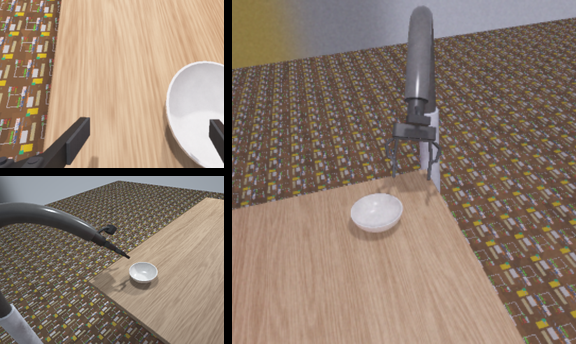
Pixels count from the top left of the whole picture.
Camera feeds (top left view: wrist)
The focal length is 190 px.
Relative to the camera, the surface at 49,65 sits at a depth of 1248 millimeters.
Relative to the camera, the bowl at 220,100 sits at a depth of 271 millimeters.
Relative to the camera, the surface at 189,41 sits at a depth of 330 millimeters.
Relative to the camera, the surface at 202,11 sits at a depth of 370 millimeters.
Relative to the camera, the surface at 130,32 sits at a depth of 333 millimeters.
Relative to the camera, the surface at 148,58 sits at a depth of 309 millimeters.
